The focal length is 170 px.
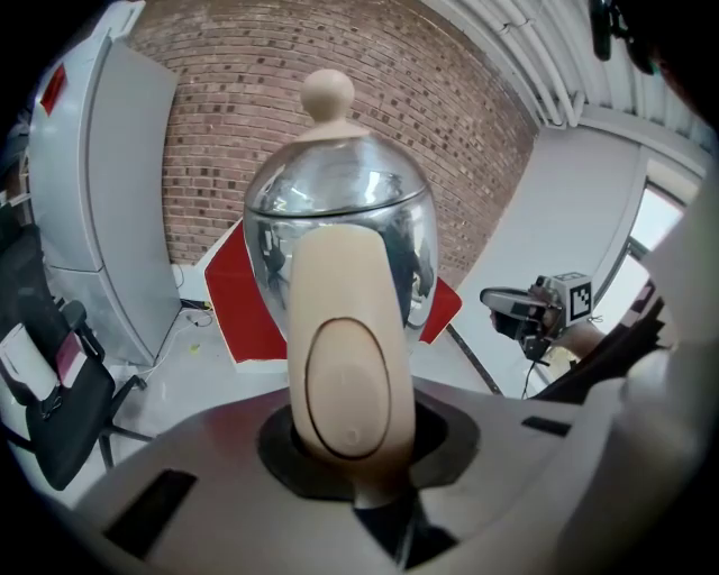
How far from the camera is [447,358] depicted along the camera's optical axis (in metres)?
1.482

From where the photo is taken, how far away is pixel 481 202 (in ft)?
4.157

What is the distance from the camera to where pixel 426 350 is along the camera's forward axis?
148.1 centimetres

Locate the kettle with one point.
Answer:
[338, 226]

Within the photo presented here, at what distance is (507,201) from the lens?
1.332m

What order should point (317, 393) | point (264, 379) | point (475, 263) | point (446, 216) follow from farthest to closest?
point (475, 263) → point (446, 216) → point (264, 379) → point (317, 393)

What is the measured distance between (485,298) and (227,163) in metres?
1.220

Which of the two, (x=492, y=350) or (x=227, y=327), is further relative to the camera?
(x=492, y=350)

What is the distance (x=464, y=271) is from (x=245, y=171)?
2.141m

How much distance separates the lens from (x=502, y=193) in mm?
1258

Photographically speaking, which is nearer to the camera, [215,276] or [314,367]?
[314,367]

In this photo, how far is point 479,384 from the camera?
1.310 metres

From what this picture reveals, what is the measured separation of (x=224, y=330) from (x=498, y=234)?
2351 millimetres

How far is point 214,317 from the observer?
1.012 meters

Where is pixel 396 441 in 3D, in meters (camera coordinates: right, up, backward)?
(0.015, -0.069, -0.059)

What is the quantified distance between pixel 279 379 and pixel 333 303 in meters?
1.079

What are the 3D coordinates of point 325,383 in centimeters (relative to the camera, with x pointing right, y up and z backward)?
(-1.5, -3.9, -6.3)

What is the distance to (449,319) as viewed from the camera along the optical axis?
38.42 inches
